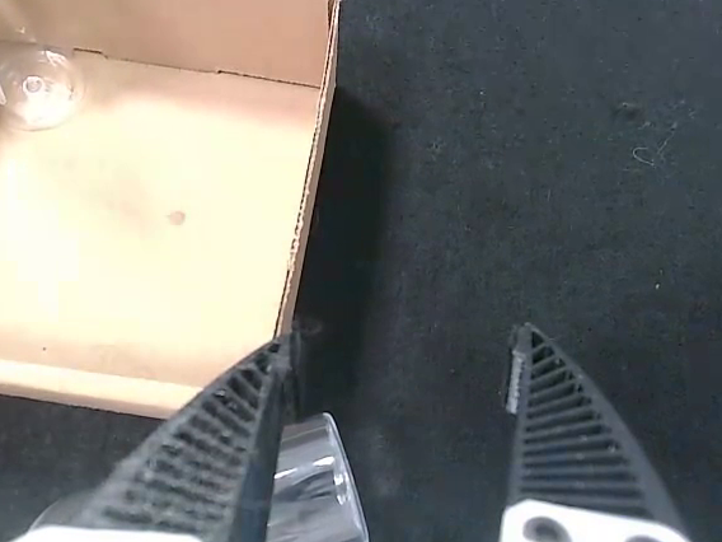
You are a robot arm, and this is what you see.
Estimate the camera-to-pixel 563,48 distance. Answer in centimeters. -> 26.4 centimeters.
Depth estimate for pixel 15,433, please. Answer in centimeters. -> 20.0 centimeters.
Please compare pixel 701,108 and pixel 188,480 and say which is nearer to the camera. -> Pixel 188,480.
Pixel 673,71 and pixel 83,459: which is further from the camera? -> Pixel 673,71.
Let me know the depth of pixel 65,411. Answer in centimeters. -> 20.3 centimeters.
